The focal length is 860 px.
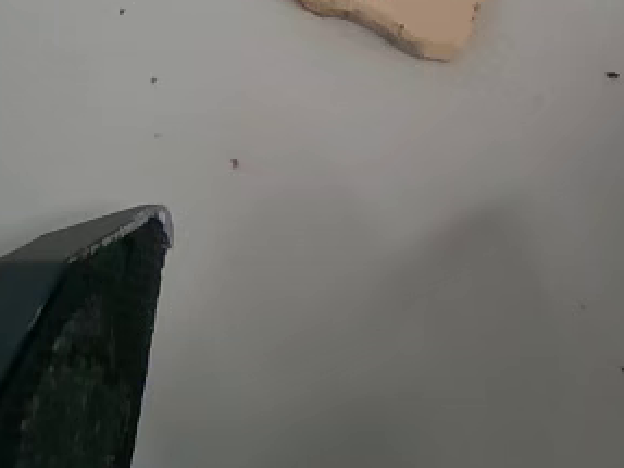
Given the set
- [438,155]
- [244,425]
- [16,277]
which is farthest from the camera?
[438,155]

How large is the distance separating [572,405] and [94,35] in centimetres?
9.3

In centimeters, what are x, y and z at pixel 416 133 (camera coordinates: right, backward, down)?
(1.7, -14.1, -1.7)

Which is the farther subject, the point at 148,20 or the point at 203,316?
the point at 148,20

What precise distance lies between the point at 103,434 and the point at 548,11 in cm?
12.2

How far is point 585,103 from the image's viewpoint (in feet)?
0.501

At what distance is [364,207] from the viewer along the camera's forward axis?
13.2 centimetres

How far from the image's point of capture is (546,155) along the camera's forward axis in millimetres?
145

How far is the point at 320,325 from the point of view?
4.77 inches

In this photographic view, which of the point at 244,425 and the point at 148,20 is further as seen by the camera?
the point at 148,20

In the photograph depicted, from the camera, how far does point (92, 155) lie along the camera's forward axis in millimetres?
127

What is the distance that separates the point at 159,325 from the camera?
117 millimetres

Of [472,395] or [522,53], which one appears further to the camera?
[522,53]

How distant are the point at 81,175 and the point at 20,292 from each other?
0.054 meters

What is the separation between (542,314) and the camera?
0.129m

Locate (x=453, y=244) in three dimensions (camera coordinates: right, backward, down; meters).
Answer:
(0.022, -0.132, 0.002)

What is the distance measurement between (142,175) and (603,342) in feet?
0.241

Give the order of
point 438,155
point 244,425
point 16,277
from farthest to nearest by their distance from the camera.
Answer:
point 438,155, point 244,425, point 16,277

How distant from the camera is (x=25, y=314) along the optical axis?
7.0 centimetres

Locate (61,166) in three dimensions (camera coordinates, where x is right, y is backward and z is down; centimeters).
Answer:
(-3.5, -12.4, -1.0)

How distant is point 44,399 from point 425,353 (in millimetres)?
65

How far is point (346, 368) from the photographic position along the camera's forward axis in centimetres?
11.9

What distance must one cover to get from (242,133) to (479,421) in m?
0.055
